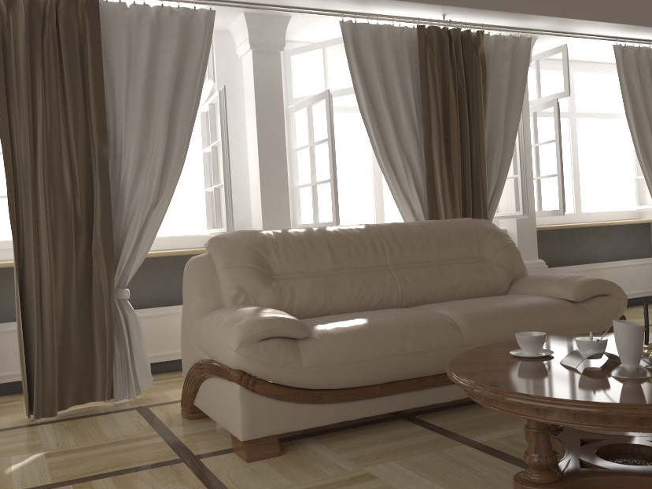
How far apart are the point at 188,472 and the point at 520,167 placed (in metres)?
3.60

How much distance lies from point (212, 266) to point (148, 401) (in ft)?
3.09

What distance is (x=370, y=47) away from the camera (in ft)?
14.7

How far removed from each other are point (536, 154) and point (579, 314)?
2608mm

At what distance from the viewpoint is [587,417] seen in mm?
1851

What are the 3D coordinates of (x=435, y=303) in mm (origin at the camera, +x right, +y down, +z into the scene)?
(545, 296, 3480)

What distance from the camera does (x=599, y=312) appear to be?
3.46 metres

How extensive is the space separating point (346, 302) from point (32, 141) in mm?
1802

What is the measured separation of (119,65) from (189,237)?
1390 mm

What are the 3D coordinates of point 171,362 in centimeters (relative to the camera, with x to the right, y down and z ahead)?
(-103, 79, 465)

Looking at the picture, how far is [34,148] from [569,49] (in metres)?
4.44

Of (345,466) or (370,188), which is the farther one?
(370,188)

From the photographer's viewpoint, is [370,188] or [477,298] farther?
[370,188]

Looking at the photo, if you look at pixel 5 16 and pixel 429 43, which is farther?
pixel 429 43

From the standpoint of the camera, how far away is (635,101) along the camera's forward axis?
18.3 ft

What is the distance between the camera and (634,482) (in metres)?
2.10

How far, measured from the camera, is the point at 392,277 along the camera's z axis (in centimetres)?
358

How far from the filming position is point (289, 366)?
2.73m

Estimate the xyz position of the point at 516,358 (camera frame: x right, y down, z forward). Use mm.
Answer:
(656, 394, 2408)

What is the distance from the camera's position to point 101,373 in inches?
147

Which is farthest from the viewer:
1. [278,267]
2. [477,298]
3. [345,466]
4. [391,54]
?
[391,54]

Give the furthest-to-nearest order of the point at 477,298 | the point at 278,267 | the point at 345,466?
the point at 477,298
the point at 278,267
the point at 345,466

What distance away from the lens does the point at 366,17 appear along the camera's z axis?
14.7ft
